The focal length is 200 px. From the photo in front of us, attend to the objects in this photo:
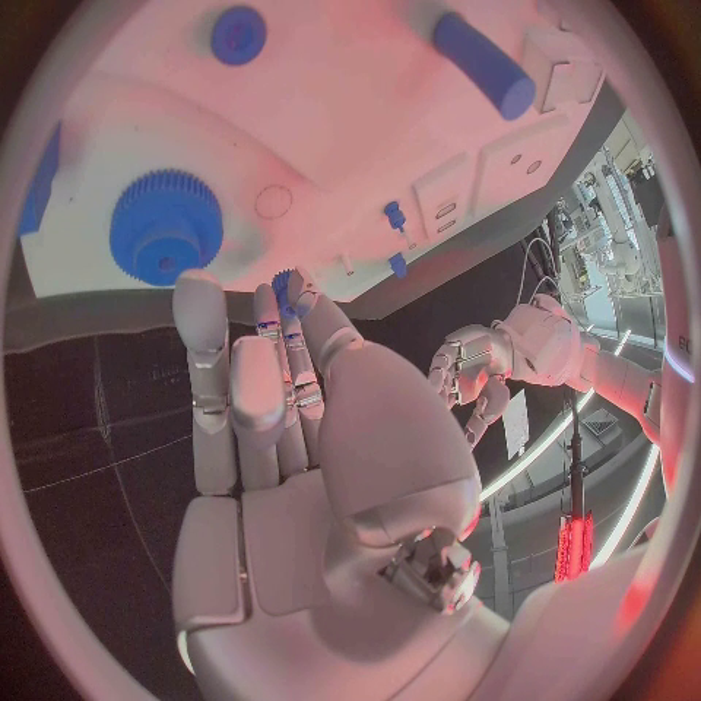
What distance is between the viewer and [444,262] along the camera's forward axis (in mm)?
394

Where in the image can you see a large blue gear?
(165,227)

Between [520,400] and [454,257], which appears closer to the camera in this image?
[454,257]

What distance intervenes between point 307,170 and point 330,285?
17.2cm

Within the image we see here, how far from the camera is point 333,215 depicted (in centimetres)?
13.6

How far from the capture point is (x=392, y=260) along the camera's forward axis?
26.2 centimetres

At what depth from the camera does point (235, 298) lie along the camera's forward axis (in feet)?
0.587

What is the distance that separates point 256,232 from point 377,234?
121 mm

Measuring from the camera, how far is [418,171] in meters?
0.119

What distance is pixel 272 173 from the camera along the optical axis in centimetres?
8.3

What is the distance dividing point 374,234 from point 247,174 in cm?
13.6

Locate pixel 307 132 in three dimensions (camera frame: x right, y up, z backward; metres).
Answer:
(-0.017, 0.081, -0.069)

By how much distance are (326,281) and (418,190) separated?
0.140 m

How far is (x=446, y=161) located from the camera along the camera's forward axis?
0.113m

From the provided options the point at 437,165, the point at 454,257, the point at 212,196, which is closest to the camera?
the point at 212,196

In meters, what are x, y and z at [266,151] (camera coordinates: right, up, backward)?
(-0.036, 0.075, -0.070)

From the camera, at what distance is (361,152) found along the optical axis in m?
0.091

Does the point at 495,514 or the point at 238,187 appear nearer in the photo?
the point at 238,187
